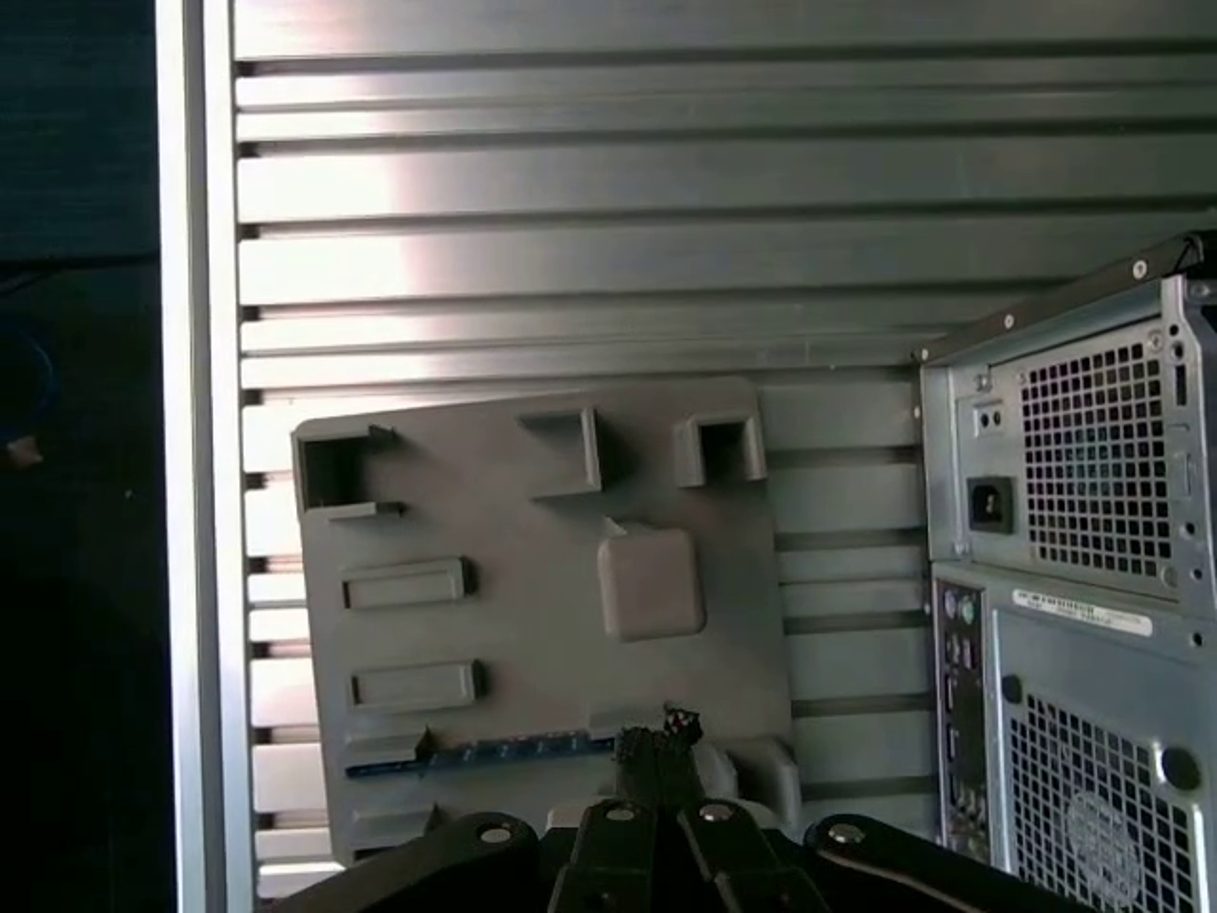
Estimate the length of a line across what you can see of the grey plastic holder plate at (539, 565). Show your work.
Actual size ≈ 21.4 cm
Opposite edges: (312, 642), (775, 592)
Size in the image = √((775 − 312)² + (642 − 592)²) = 466 px
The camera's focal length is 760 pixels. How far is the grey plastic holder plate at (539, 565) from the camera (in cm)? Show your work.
Depth = focal length × actual size ÷ size in the image = 760 × 21.4 ÷ 466 = 34.9 cm
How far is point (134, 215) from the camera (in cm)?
116.5
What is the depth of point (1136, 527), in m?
0.240
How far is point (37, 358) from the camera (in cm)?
115.3
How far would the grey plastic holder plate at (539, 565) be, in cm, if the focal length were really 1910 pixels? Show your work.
Depth = focal length × actual size ÷ size in the image = 1910 × 21.4 ÷ 466 = 87.7 cm
